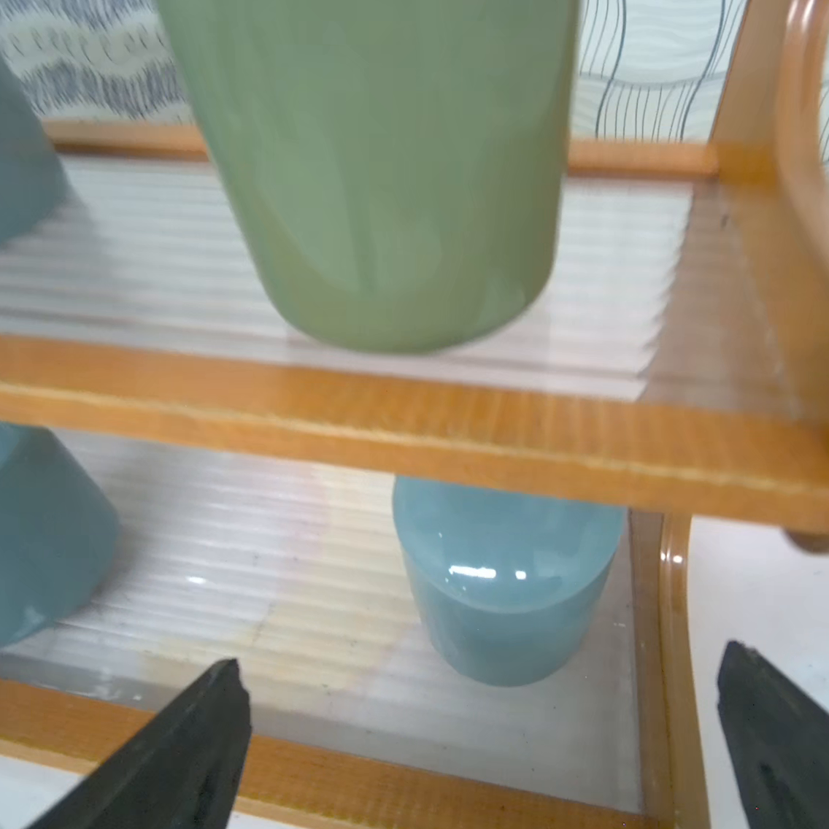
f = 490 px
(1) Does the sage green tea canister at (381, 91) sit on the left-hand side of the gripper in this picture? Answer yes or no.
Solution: Yes.
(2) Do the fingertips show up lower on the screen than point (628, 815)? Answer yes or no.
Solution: No.
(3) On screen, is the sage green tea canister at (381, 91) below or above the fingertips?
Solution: Above.
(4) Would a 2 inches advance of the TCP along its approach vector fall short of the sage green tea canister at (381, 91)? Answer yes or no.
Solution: No.
